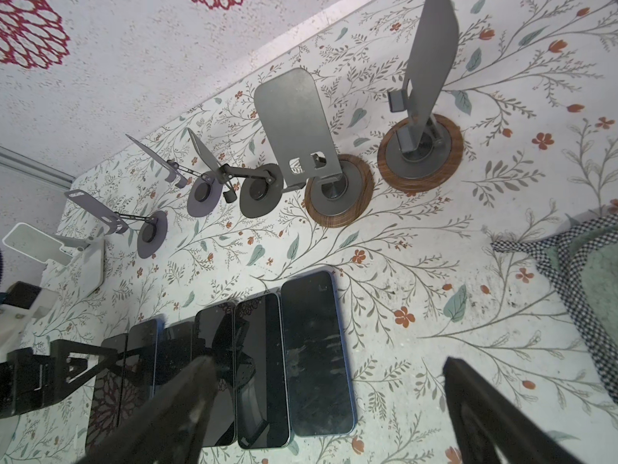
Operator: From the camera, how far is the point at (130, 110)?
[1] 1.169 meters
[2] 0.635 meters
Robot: 2
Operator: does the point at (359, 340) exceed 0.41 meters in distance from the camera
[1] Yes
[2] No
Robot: 2
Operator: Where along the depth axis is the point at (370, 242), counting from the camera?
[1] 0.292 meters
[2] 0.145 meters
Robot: 1
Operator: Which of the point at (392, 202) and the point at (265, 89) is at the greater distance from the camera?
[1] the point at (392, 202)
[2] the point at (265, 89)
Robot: 1
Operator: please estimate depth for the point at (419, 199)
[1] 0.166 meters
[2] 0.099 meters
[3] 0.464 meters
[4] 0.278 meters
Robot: 4
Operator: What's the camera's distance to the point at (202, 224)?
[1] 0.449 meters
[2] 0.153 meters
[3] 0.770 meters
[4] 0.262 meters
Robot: 1
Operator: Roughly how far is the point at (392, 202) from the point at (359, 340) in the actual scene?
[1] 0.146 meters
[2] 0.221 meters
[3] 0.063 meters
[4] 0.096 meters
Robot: 1
